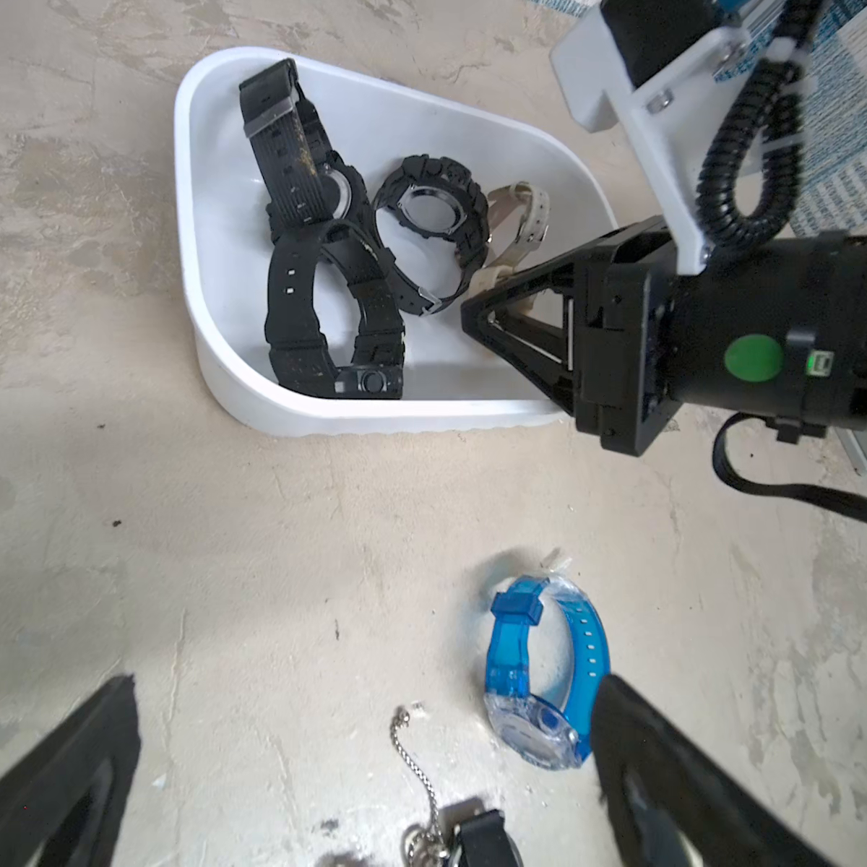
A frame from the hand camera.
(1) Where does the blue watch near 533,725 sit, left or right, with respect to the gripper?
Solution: right
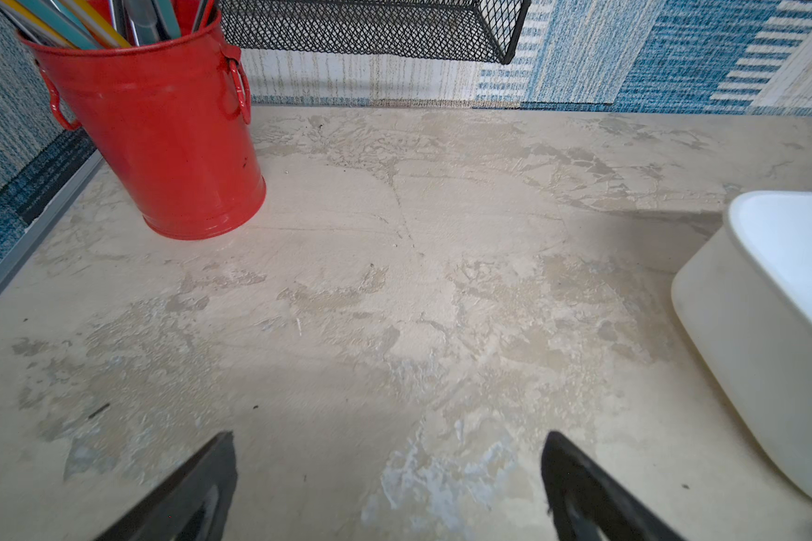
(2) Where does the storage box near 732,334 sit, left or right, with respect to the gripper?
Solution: right
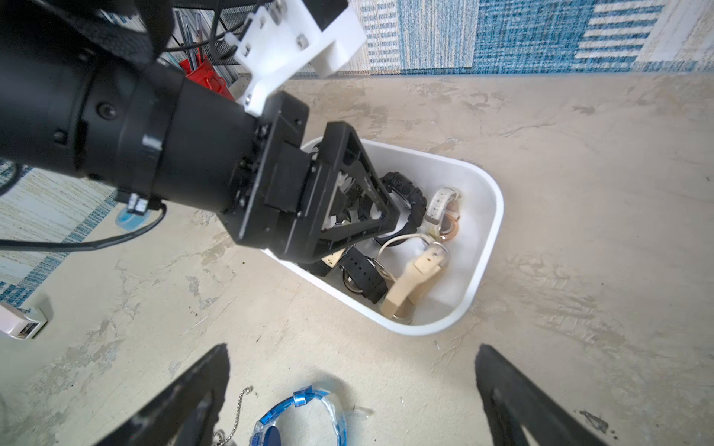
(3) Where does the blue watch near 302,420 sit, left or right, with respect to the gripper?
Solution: left
